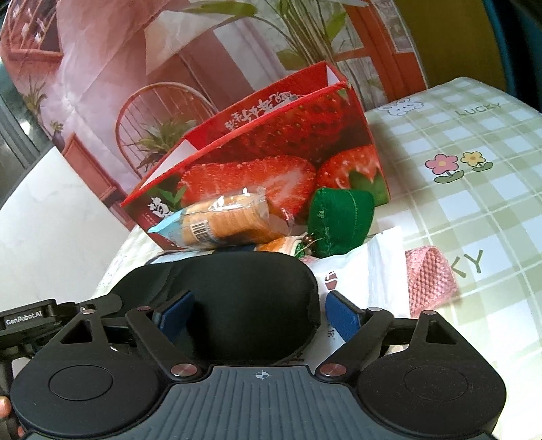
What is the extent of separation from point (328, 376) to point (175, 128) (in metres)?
0.731

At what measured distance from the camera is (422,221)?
19.4cm

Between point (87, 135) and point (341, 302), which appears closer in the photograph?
point (341, 302)

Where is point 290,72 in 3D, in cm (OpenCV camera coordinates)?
(6.6, -36.8, 47.9)

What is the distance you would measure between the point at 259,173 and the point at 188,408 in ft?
0.703

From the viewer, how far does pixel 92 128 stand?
68.5cm

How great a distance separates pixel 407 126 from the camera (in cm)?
30.9

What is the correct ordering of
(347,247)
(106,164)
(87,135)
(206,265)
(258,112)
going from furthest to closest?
(106,164) → (87,135) → (258,112) → (347,247) → (206,265)

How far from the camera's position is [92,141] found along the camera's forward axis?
729mm

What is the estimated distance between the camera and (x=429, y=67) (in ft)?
1.197

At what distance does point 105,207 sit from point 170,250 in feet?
2.904

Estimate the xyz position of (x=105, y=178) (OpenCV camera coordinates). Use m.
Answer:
(-0.614, -0.230, 0.852)

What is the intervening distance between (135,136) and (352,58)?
65.5cm

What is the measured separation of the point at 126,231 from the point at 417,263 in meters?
1.192

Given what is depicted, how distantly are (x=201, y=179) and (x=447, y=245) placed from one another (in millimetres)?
237

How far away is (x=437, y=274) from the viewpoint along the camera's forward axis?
0.137 meters

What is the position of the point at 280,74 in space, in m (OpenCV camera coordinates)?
(0.046, -0.366, 0.489)

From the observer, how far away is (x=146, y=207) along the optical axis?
292 mm

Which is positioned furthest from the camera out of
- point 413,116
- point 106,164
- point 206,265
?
point 106,164

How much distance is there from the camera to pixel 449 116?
26.6 cm

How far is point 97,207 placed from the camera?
1036 mm

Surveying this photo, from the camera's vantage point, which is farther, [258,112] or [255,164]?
[258,112]

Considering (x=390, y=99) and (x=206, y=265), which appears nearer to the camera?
(x=206, y=265)
